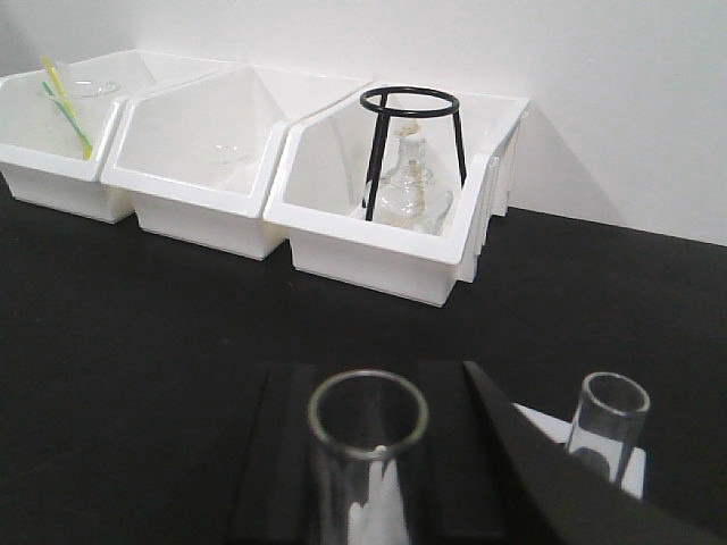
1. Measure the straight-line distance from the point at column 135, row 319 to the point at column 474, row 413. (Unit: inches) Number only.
13.6
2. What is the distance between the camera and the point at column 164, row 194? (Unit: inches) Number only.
17.8
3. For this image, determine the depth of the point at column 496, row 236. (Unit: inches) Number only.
20.8
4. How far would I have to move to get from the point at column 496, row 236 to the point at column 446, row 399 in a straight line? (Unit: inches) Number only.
17.3
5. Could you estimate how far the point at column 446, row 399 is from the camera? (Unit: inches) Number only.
4.1
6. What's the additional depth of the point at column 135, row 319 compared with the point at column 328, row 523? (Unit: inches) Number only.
12.2
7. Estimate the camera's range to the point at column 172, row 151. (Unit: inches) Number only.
20.8
